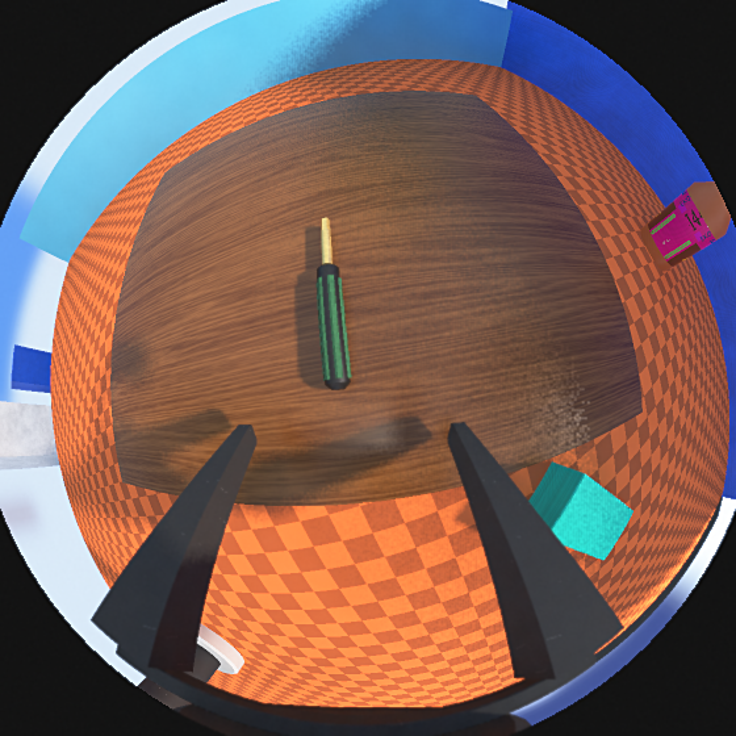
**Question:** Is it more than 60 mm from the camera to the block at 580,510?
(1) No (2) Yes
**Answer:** 2

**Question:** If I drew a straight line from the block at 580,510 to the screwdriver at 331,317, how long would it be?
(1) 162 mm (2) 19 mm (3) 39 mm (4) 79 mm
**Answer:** 1

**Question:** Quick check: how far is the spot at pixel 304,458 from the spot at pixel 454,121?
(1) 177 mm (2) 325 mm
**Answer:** 2

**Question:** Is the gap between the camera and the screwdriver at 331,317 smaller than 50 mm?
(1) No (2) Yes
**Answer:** 1

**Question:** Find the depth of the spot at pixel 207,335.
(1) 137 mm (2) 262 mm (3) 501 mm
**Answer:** 1

